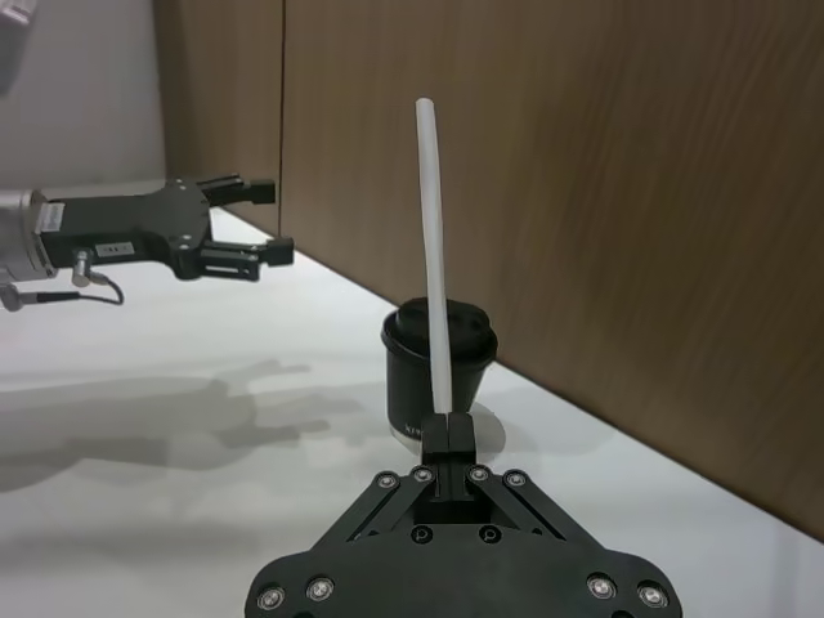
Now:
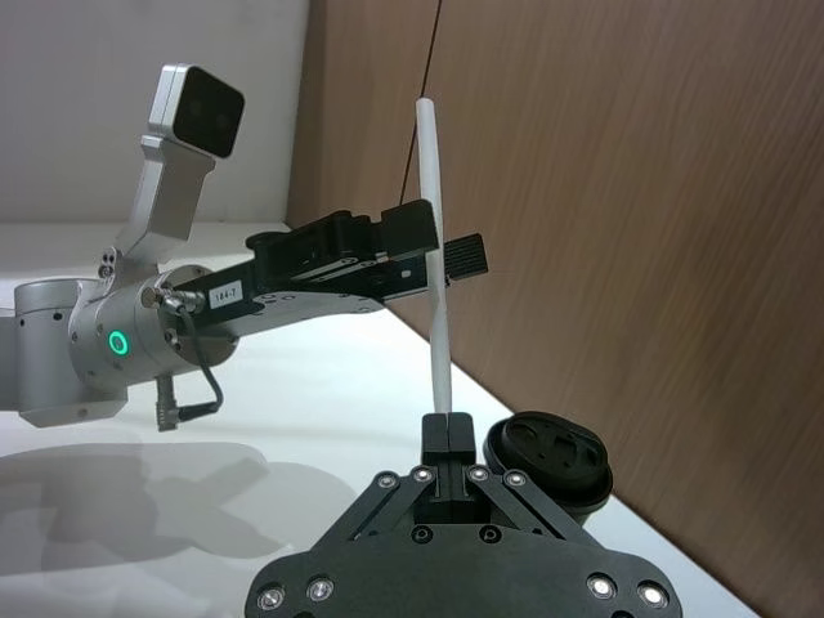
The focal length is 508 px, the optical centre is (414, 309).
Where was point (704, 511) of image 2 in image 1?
[583, 365]
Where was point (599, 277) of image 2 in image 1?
[472, 177]
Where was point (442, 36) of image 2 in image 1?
out of view
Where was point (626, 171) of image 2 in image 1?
[480, 73]
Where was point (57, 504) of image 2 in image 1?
out of view
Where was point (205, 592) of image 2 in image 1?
[140, 508]
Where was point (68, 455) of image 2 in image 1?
out of view
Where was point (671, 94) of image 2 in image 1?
out of view
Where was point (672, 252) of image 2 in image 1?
[528, 142]
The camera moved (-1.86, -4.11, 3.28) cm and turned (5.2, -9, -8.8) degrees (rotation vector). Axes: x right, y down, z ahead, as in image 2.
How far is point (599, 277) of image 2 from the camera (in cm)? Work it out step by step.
Match in image 1: (472, 177)
Lens distortion: small
Without the rotation = (472, 177) rotated by (-5.2, 9, 8.8) degrees = (569, 238)
Parallax in y = 238 - 277 = -39 px
Pixels from centre = 238 - 309 = -71 px
Depth = (focal length * move down - pixels from centre * move ahead) / parallax = (508 * (-4.11) - (-71) * 3.28) / (-39) = (-2087.88 - (-232.88)) / (-39) = -1855 / (-39) = 47.6 cm
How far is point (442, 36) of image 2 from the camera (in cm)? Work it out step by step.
Match in image 1: out of view, so can't triangulate
Depth ≈ 60.8 cm
